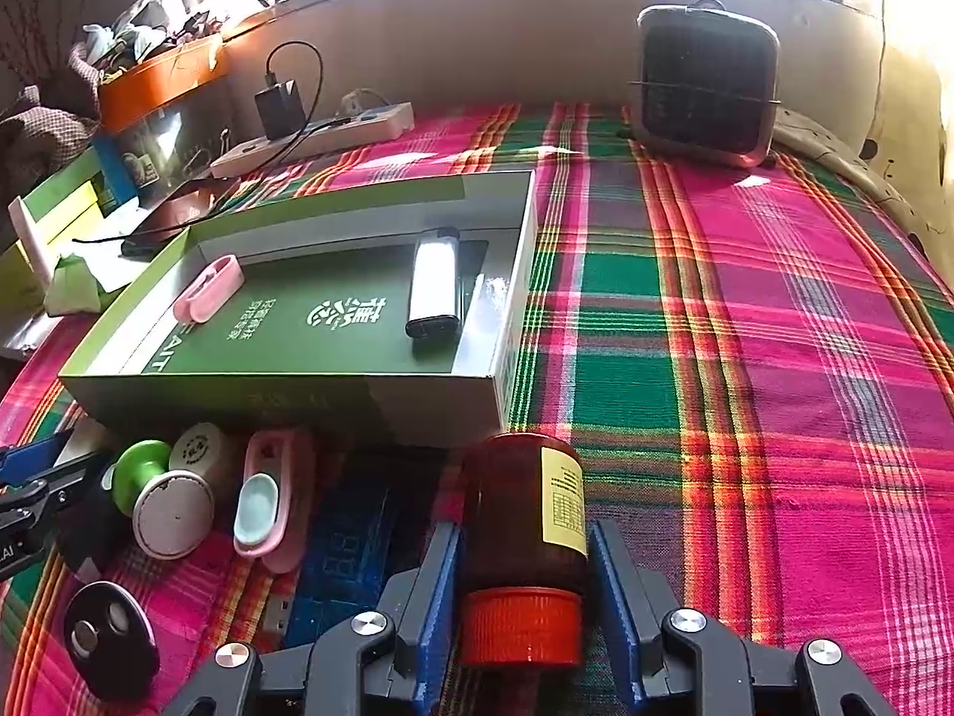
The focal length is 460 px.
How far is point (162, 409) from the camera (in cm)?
15.2
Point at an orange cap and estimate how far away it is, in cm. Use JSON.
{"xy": [522, 628], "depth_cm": 9.3}
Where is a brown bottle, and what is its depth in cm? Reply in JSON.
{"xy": [526, 515], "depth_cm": 10.6}
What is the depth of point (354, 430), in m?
0.147
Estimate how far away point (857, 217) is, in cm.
26.3
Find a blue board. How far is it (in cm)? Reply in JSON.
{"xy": [349, 560], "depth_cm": 11.6}
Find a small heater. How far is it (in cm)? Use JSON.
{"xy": [706, 91], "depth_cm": 26.0}
